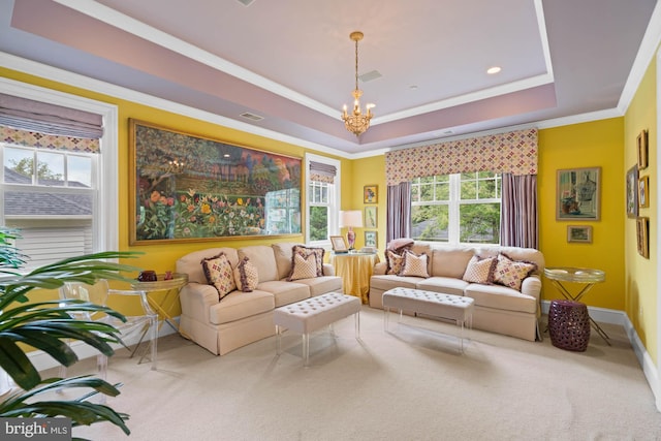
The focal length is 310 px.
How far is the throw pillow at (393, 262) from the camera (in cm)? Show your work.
Edges: (394, 252), (394, 275)
Real span ~ 36.3 cm
Span in pixels = 275 - 252 = 23 px
Depth = focal length * real span / span in pixels = 310 * 36.3 / 23 = 489.3 cm
